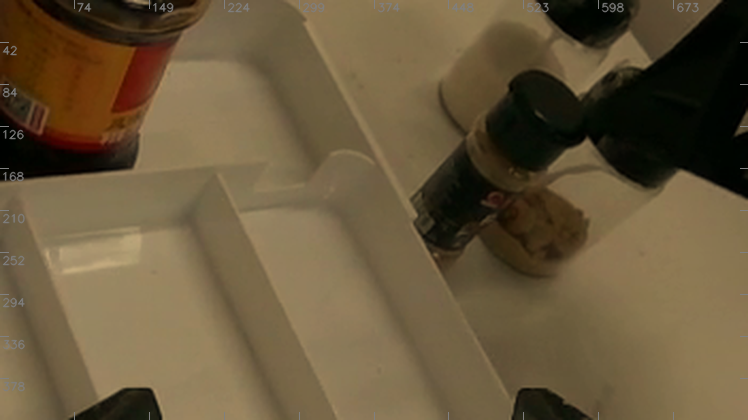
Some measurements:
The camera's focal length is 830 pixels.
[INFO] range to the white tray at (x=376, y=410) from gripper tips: 8 in.
